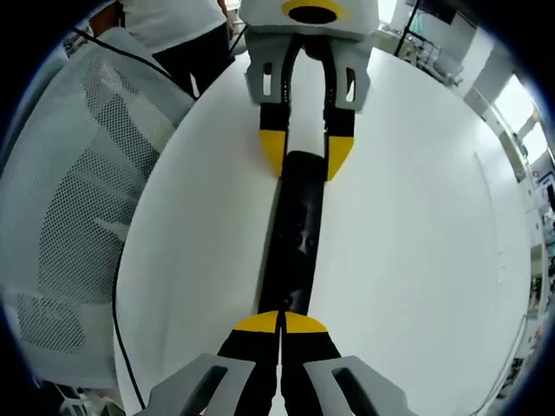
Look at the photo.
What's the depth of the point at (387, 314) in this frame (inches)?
The point at (387, 314) sits about 5.4 inches away.
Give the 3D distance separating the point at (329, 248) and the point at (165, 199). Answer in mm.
Somewhere around 172 millimeters.
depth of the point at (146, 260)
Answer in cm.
It's roughly 14.8 centimeters from the lens.
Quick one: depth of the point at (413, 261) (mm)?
Roughly 151 millimeters.
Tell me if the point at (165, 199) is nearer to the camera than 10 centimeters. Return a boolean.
false
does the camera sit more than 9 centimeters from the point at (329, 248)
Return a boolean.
true
